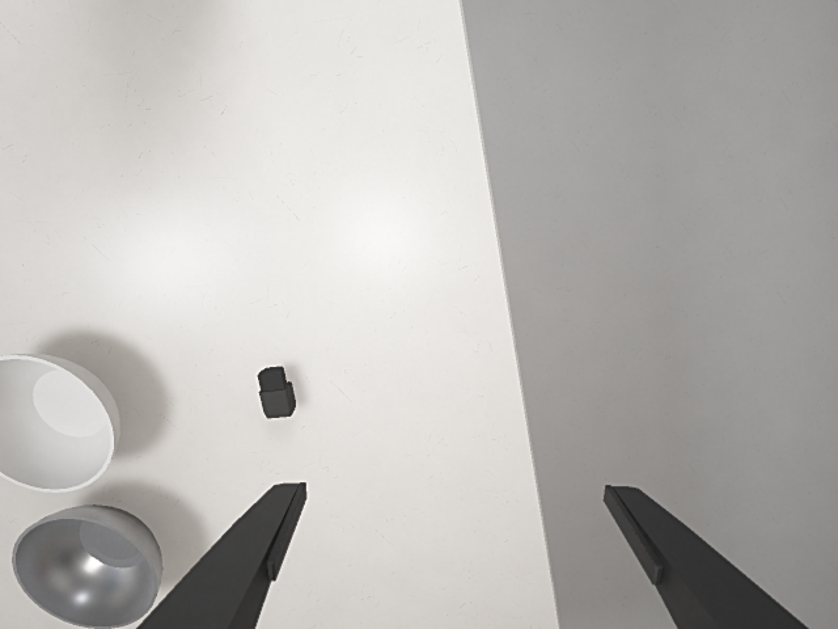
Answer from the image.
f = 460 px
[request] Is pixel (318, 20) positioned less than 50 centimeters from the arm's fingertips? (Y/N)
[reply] Y.
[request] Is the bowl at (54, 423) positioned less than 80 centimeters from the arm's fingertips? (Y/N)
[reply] Y.
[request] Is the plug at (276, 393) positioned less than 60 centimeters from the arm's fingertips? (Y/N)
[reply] Y.
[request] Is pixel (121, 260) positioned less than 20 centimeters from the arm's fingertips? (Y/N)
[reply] N.
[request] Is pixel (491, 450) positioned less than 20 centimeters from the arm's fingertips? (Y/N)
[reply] N.
